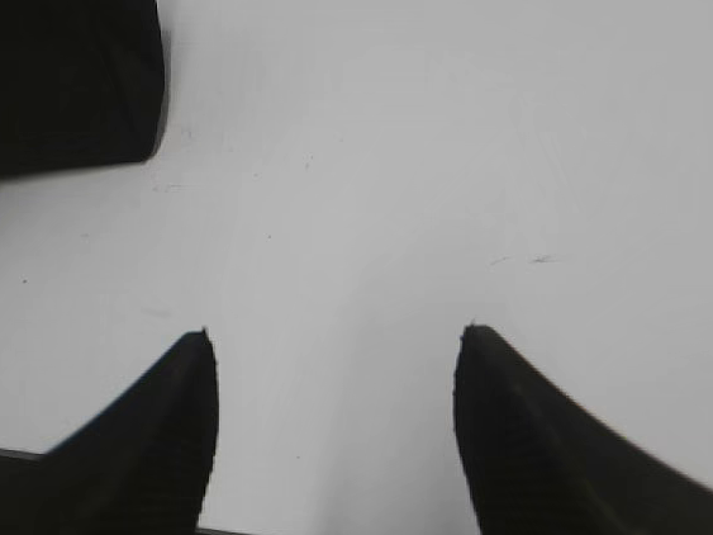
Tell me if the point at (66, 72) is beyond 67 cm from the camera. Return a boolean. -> False
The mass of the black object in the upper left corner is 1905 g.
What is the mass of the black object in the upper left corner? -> The mass of the black object is 1905 g.
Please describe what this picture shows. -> The picture shows a pale, lightly marked surface with two dark gripper fingers at the bottom and part of a black object in the upper left corner.
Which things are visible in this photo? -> A pale surface with small dark marks, a black object and two dark gripper fingers are visible.
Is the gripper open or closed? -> The gripper is open.
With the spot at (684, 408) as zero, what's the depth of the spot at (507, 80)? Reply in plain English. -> About 14.3 cm further away.
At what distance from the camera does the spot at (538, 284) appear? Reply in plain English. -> It's about 37.7 cm away.
